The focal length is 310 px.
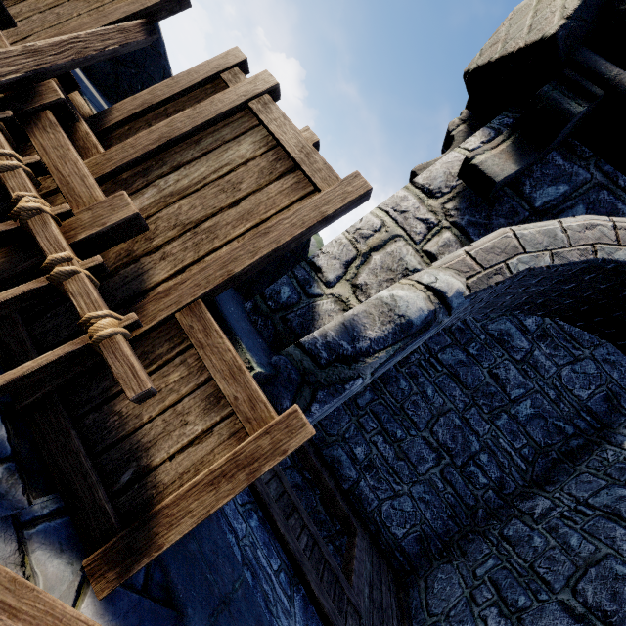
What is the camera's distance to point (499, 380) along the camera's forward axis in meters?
5.69

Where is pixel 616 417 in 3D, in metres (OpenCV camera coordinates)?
(5.03, 1.72, 5.18)

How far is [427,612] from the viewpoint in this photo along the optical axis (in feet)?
14.0

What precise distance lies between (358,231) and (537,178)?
4.61 ft

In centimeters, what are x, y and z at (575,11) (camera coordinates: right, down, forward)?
(173, -199, 207)

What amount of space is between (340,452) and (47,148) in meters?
5.80

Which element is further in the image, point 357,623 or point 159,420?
point 357,623

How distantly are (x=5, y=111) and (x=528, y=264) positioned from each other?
10.5ft

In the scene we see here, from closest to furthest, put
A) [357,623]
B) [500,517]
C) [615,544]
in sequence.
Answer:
[357,623], [615,544], [500,517]

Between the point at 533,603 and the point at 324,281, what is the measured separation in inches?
165

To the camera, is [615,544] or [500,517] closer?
[615,544]

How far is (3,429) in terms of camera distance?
1.44 metres

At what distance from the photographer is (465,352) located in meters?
5.92

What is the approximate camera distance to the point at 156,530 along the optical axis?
138cm

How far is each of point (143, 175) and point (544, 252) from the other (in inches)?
102

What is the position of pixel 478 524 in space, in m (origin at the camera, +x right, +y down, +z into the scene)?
(2.72, 3.48, 5.14)

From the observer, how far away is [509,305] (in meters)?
2.88

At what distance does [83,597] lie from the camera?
4.35 ft

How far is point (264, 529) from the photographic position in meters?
2.84

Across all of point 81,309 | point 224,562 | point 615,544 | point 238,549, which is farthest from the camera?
point 615,544

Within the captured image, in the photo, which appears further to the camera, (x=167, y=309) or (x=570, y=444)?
(x=570, y=444)

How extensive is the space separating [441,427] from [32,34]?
7.05 meters

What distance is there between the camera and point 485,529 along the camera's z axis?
197 inches
